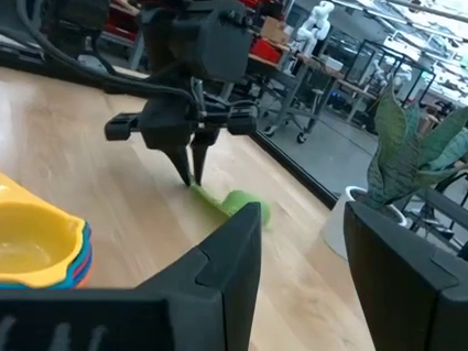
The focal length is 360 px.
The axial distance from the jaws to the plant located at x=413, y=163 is 30.9 centimeters.
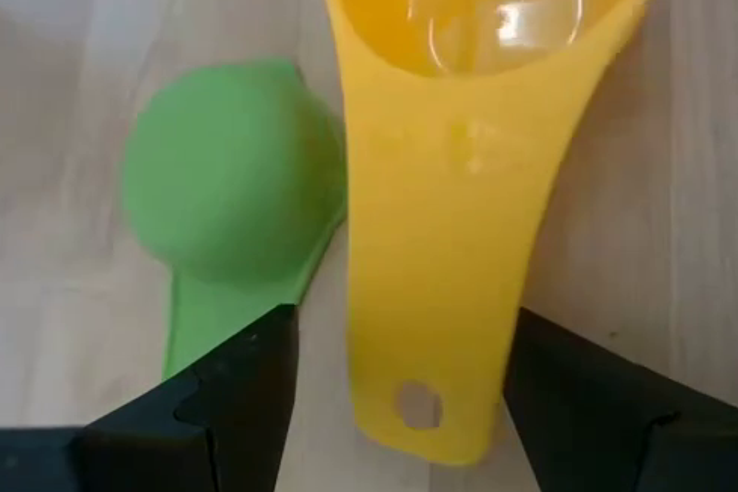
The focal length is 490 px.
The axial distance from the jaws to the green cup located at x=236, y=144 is 1.5 centimeters.
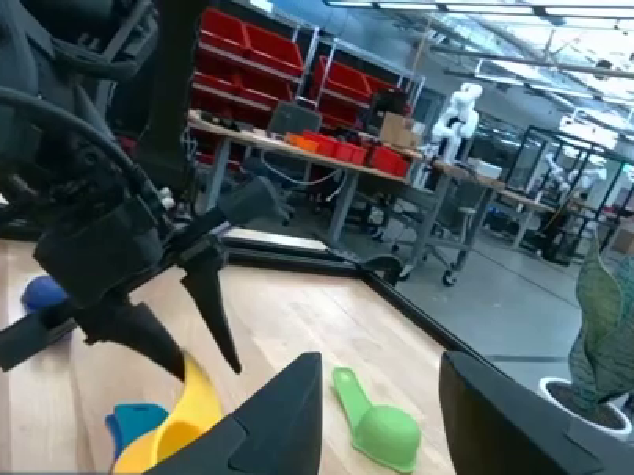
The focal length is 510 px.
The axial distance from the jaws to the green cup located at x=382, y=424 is 27.5 centimeters.
